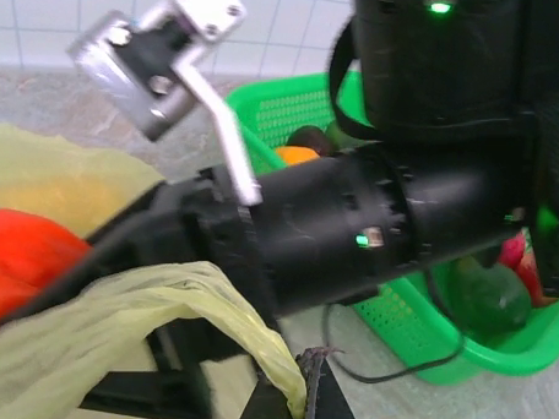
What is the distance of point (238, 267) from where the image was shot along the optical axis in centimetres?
14.3

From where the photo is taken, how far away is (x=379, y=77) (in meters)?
0.157

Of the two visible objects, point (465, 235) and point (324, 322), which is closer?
point (465, 235)

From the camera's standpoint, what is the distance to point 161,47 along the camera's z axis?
0.155 m

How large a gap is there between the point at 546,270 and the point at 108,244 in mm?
145

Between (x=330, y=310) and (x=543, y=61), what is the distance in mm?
329

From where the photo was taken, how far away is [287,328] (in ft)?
1.358

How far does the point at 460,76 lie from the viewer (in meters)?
0.143

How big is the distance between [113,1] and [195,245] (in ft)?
1.933

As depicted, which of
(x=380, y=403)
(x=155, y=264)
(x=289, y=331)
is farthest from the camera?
(x=289, y=331)

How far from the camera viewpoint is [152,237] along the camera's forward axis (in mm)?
135

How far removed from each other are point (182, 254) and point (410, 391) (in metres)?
0.326

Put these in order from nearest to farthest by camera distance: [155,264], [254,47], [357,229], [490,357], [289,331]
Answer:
[155,264]
[357,229]
[490,357]
[289,331]
[254,47]

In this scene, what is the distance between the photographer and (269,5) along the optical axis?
0.708 m

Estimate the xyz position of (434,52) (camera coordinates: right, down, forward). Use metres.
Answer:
(0.046, -0.046, 0.141)

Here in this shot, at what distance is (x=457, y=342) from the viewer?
0.325m

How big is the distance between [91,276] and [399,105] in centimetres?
10.9

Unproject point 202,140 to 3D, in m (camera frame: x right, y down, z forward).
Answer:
(-0.092, -0.084, 0.585)

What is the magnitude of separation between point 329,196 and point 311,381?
98 mm

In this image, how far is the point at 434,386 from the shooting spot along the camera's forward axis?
1.333ft

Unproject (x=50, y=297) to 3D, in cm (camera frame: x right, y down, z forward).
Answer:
(-6.7, 2.6, 14.2)

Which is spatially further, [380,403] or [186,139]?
[186,139]

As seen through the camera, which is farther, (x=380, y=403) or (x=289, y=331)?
(x=289, y=331)
